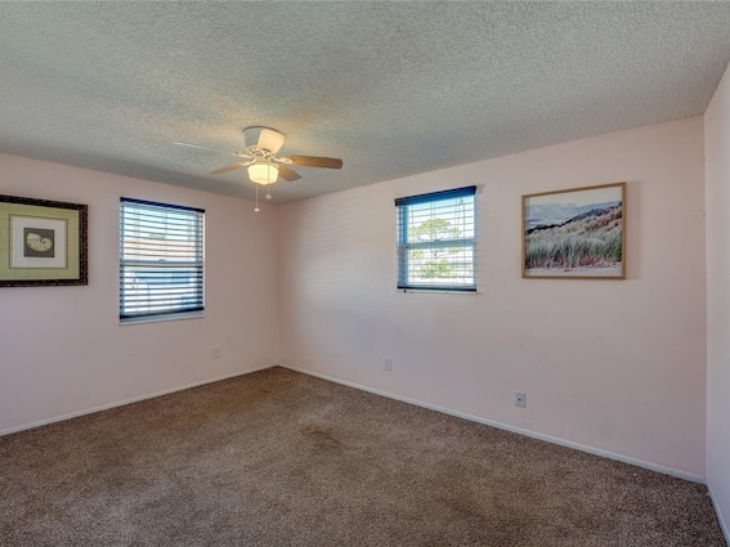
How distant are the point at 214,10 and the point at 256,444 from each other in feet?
8.91

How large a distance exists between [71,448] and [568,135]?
4329 millimetres

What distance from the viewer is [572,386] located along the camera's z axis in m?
2.70

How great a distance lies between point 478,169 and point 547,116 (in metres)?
0.92

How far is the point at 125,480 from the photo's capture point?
90.3 inches

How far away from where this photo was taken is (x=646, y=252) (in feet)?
7.88

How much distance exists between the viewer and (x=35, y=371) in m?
3.11

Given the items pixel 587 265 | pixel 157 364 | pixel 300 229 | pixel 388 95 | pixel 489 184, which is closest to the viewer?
pixel 388 95

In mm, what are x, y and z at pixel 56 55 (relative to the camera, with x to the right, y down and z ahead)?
(-1383, -975, 1622)

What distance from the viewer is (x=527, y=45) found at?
1570 mm

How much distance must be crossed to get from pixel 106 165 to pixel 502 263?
3.62 meters

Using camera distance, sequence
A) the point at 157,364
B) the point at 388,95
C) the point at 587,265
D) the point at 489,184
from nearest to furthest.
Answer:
the point at 388,95 → the point at 587,265 → the point at 489,184 → the point at 157,364

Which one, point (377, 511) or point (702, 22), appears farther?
point (377, 511)

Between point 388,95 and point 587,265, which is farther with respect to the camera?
point 587,265

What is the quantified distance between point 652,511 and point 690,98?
231cm

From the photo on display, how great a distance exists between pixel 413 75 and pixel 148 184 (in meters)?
3.24

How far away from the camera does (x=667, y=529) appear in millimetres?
1833

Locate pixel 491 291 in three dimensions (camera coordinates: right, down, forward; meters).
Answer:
(1.09, 0.16, 3.11)

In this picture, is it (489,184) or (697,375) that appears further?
(489,184)

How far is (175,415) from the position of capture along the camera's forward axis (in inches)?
132

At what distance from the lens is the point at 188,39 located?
1.51m

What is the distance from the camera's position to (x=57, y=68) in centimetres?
173

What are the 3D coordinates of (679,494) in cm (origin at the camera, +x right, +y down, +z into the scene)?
(184, 130, 210)
